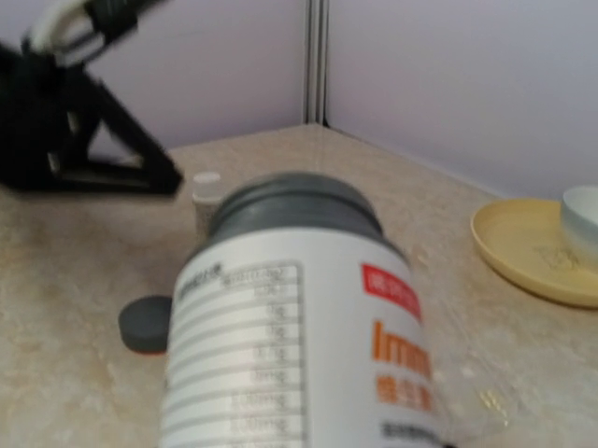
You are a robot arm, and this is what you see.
Give the 3D distance separating the bottle at pixel (299, 337) and point (470, 380). Tell me briefly.
=> Somewhere around 29.0 cm.
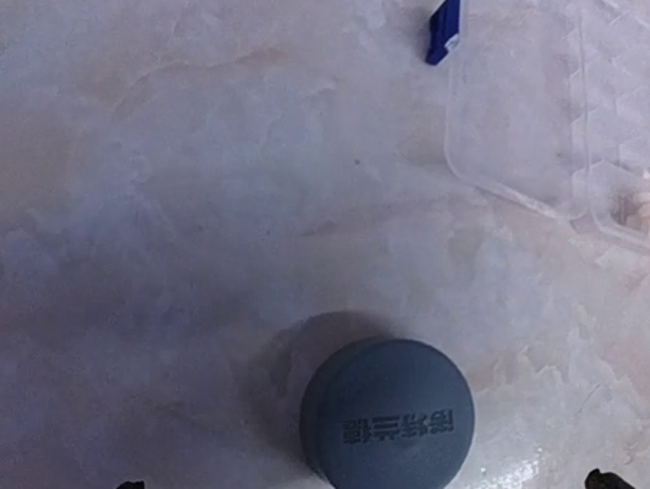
Give the 3D distance separating the round dark grey cap at pixel (386, 421) and point (33, 18). Tell me briefly.
=> Somewhere around 17.7 cm.
